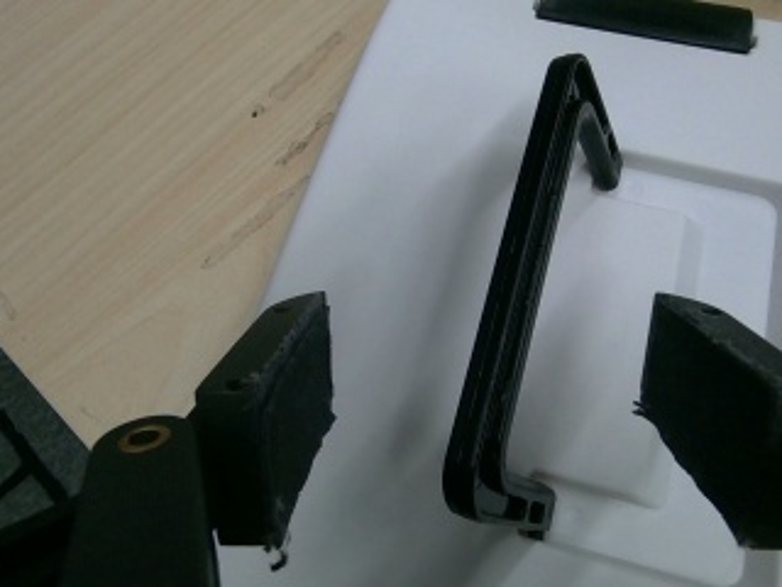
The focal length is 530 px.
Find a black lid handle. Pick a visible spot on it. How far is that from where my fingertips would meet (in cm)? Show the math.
Where the fingertips would meet: at (487, 328), depth ≈ 11.4 cm
Black lid handle: at (529, 294), depth ≈ 10.7 cm
Ahead = object depth - fingertip depth = 10.7 - 11.4 = -0.7 cm
Right of the fingertips ≈ 0.8 cm
Down from the fingertips ≈ -0.7 cm
Straight-line distance = √(ahead² + right² + down²) = √((-0.7)² + 0.8² + (-0.7)²) = 1.3 cm
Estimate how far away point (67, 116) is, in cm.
20.9
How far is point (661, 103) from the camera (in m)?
0.166
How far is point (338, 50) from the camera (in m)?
0.211
